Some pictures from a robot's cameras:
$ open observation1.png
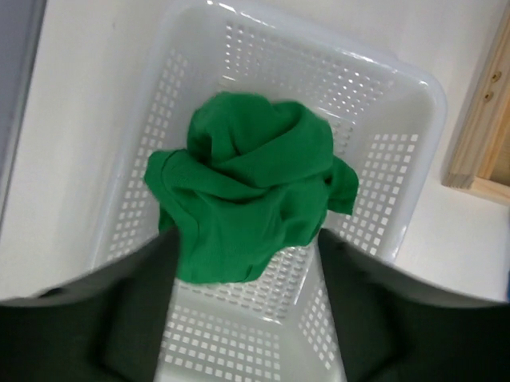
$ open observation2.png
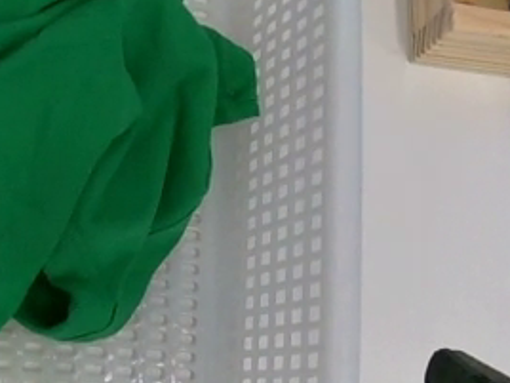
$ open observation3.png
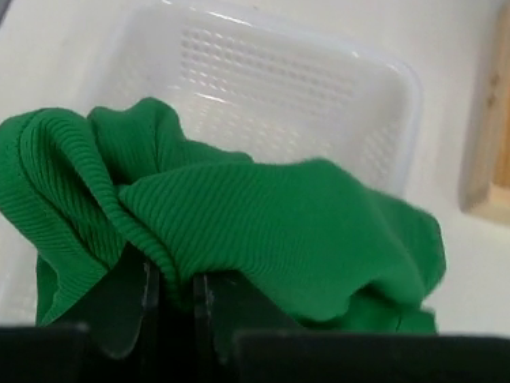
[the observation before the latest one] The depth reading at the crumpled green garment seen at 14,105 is 31.6 cm.
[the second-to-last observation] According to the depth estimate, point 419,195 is 46.4 cm from the camera.
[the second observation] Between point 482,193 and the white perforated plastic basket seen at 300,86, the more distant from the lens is point 482,193.
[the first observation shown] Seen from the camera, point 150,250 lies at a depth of 10.8 cm.
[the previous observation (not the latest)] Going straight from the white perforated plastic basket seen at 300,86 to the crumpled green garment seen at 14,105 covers 13.7 cm.
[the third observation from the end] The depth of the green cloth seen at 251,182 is 28.0 cm.
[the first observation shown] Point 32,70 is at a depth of 36.6 cm.
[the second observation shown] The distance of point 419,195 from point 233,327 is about 15.2 cm.
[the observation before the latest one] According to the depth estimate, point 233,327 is 39.0 cm from the camera.
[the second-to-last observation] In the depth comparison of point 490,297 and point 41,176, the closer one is point 41,176.
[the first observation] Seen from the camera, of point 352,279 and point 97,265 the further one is point 97,265.
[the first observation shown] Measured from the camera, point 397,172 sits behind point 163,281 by 18.8 cm.
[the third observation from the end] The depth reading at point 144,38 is 36.0 cm.
